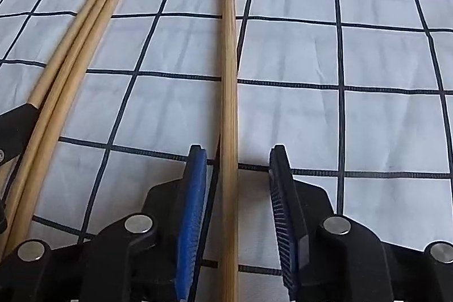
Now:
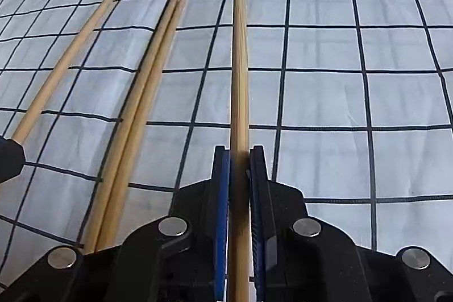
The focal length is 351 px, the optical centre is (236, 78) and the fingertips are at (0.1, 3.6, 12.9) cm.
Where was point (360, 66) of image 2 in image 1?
[334, 18]
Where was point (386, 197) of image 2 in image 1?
[357, 171]
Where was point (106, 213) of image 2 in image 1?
[31, 167]
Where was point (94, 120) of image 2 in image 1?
[34, 67]
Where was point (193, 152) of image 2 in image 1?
[134, 103]
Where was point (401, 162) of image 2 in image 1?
[378, 129]
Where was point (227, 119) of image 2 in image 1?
[175, 68]
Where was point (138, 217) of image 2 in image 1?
[68, 180]
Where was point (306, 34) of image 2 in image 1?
out of view
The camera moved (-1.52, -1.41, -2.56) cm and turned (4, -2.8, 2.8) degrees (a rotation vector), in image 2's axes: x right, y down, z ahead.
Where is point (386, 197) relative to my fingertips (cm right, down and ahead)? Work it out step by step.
In image 1: (357, 171)
Lens distortion: too large to triangulate
Depth ~ 14.2 cm
Right of the camera ~ 6.8 cm
Down from the camera ~ 5.4 cm
From the fingertips = (right, down, depth) - fingertips = (6.8, 5.4, 14.2) - (0.1, 3.6, 12.9) = (6.7, 1.8, 1.3) cm
Would the fingertips close on that exact spot? no
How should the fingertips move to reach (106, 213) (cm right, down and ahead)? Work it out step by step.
In image 1: (31, 167)
Lens distortion: too large to triangulate
Depth ~ 15.6 cm
Right of the camera ~ -6.5 cm
Down from the camera ~ 6.7 cm
From the fingertips = (right, down, depth) - fingertips = (-6.5, 6.7, 15.6) - (0.1, 3.6, 12.9) = (-6.6, 3.1, 2.7) cm
Would the fingertips close on that exact spot? no
